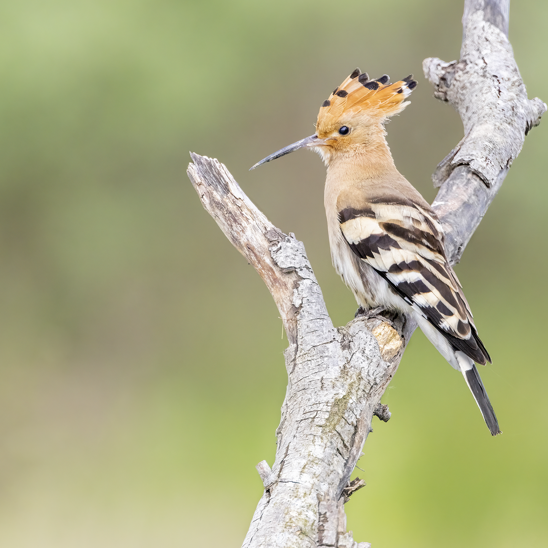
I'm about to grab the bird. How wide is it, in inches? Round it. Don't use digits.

three inches

